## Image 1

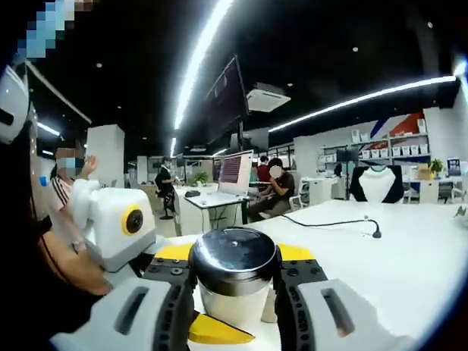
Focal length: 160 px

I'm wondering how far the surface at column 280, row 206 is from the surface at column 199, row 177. 1.83 m
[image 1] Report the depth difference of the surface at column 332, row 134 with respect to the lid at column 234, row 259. 4.68 m
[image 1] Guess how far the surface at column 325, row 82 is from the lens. 2.41 m
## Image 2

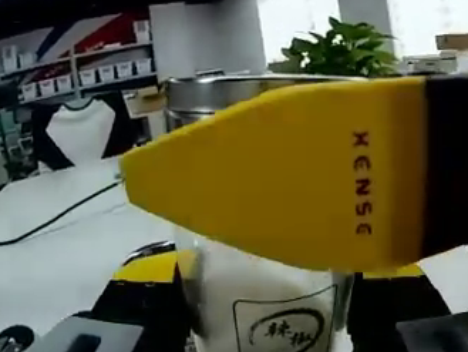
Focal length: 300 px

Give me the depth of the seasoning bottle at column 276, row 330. 0.08 m
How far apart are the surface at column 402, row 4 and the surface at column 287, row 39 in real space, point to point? 1.81 m
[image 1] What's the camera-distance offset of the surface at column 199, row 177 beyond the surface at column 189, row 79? 1.03 m
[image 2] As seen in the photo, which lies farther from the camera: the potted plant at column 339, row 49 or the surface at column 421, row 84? the potted plant at column 339, row 49
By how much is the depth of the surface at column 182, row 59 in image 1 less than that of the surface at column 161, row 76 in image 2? 2.92 m
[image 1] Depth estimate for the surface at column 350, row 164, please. 3.17 m
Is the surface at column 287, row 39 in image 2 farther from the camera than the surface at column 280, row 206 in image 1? yes
